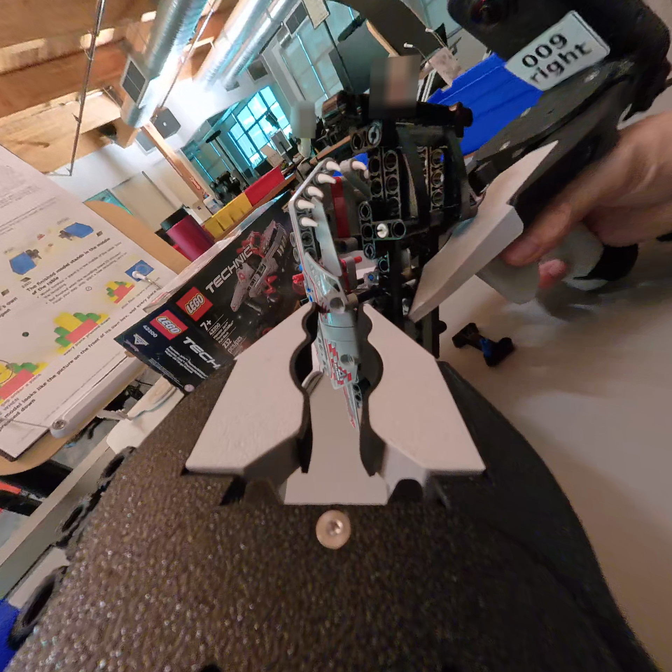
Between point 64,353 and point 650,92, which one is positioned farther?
point 64,353

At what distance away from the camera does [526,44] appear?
0.149 metres

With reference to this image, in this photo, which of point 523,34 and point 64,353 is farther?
point 64,353

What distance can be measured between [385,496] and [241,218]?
204.0 cm

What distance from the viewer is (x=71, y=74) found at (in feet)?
13.390

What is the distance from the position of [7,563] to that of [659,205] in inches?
30.44

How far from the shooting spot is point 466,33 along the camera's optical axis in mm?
4449

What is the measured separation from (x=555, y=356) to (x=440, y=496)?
174 millimetres

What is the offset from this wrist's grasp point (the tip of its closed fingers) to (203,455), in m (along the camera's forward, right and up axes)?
(-0.086, -0.031, -0.042)

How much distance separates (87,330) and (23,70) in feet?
20.536

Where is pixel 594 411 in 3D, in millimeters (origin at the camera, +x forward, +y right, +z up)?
(153, 140, -41)

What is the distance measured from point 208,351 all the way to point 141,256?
0.211 m

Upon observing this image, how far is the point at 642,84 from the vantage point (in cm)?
14.6

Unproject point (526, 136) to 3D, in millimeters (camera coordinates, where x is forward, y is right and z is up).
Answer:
(150, 101, 106)

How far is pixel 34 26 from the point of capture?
3.050 meters

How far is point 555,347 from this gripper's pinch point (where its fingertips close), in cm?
15.3

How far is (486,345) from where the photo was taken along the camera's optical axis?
19.8 cm

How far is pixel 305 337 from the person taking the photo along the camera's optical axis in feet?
0.353

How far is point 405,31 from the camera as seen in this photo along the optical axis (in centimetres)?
91.1

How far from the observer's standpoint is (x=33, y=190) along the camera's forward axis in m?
0.405

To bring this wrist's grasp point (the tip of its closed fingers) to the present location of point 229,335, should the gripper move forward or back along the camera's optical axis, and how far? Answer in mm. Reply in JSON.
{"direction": "forward", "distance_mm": 208}

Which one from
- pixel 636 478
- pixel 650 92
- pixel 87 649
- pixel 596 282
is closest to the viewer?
pixel 87 649

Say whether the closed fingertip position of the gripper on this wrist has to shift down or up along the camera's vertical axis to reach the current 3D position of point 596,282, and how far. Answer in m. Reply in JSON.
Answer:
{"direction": "up", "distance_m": 0.022}

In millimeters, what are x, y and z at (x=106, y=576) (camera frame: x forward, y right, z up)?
(47, -38, -40)

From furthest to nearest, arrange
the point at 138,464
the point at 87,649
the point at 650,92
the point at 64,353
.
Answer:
the point at 64,353, the point at 650,92, the point at 138,464, the point at 87,649

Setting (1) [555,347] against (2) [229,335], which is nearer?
(1) [555,347]

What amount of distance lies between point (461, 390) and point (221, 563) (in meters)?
0.071
